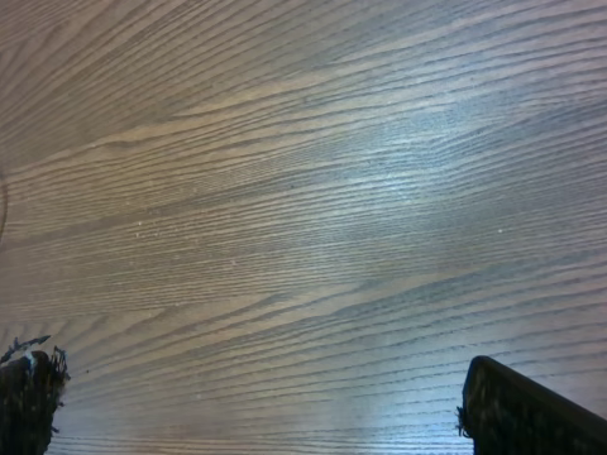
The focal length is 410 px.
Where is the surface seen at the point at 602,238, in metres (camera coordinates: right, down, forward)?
(0.181, 0.007, 0.265)

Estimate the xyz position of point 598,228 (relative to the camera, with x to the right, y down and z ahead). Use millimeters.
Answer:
(179, 0, 265)

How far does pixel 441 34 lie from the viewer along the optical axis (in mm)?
281

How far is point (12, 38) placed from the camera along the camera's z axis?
1.272 ft

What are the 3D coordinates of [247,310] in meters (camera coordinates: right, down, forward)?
(-0.047, 0.068, 0.335)

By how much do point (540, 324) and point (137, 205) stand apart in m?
0.323

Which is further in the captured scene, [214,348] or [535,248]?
[214,348]

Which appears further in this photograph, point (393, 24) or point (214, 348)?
point (214, 348)

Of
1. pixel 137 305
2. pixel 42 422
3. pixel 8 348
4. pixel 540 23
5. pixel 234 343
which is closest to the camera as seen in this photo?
pixel 42 422

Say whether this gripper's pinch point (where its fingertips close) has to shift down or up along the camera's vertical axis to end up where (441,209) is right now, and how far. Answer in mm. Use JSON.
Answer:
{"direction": "up", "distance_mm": 47}

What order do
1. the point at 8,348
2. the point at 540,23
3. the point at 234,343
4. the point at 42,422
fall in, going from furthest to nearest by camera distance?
1. the point at 8,348
2. the point at 234,343
3. the point at 540,23
4. the point at 42,422

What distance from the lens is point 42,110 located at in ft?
1.254

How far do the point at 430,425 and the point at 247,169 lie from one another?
0.763 ft

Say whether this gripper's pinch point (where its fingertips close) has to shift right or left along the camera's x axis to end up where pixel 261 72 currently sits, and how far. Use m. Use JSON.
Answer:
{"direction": "left", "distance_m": 0.025}

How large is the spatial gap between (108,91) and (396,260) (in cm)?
29.2

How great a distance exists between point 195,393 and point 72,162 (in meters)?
0.246

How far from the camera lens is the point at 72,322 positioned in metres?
0.390

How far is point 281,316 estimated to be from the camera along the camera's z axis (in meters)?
0.327

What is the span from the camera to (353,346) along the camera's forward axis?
0.313 metres

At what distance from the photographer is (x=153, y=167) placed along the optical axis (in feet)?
1.151

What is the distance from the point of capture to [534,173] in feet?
0.893

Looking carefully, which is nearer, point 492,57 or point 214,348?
point 492,57

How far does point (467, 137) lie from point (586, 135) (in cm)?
6.6

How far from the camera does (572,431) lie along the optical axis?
66 millimetres

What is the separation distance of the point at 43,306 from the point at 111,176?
0.162 metres

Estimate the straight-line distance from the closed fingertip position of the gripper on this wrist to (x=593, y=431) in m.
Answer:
0.060

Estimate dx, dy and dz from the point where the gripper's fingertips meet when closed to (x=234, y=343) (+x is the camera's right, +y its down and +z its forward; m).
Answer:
(-0.049, 0.063, 0.246)
